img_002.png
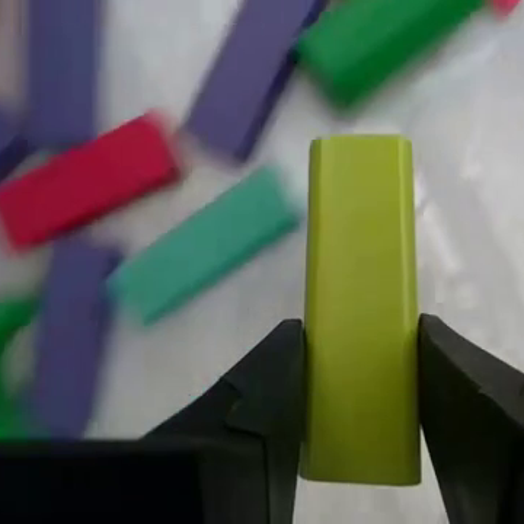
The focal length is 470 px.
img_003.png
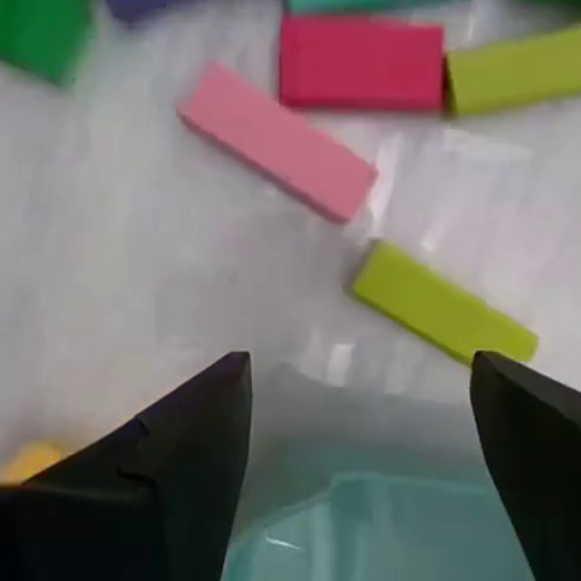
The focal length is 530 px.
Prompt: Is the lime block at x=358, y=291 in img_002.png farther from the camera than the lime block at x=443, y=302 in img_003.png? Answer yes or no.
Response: no

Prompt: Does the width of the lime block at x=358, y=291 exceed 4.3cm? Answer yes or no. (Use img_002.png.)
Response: no

